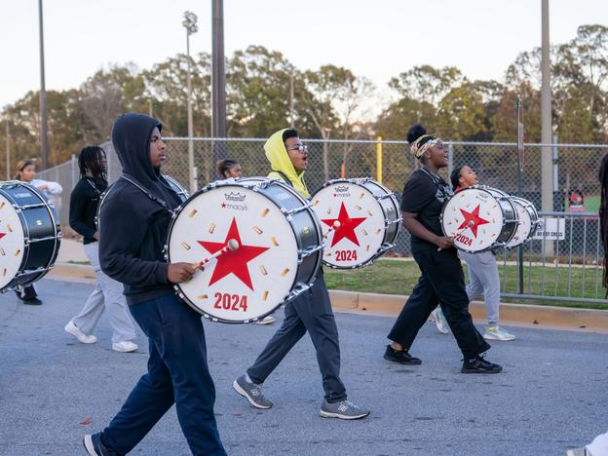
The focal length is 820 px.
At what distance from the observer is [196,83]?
64177mm

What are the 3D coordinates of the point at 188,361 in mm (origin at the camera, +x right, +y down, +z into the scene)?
(-542, 624, 3833)

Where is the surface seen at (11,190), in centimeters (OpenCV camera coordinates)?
(-213, -27, 594)

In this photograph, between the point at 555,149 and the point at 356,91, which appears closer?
the point at 555,149

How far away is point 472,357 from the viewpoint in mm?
6681

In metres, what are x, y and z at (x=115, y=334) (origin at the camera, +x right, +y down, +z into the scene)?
(-1.79, 1.01, 7.75)

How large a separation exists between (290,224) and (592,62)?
2249 inches

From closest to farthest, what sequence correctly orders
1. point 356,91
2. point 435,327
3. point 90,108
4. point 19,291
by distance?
point 435,327 → point 19,291 → point 356,91 → point 90,108

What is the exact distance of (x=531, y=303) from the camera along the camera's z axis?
9753mm

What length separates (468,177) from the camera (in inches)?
319

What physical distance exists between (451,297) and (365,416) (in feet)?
5.11

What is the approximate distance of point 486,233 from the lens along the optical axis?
7420 millimetres

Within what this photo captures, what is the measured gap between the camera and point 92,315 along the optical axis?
8.17 m

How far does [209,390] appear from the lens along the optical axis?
3892mm

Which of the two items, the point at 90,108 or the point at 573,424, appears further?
the point at 90,108

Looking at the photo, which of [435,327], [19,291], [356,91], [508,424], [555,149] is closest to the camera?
[508,424]

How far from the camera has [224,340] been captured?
828cm

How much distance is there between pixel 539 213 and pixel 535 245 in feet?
6.71

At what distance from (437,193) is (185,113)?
2387 inches

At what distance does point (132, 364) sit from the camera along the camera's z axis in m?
7.15

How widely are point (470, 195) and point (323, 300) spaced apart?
2.38 metres

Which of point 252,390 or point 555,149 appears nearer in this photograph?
point 252,390

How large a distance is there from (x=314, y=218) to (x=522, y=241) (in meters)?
5.03
